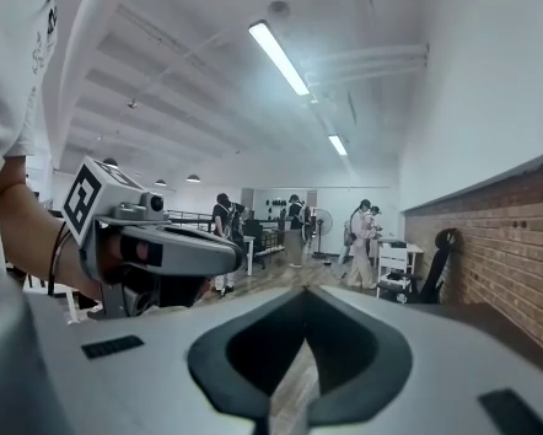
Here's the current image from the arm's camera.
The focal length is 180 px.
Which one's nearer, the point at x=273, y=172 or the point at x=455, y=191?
the point at x=455, y=191
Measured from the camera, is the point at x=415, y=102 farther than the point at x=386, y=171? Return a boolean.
false
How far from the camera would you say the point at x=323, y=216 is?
4.80 m
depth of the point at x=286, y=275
3.80 m
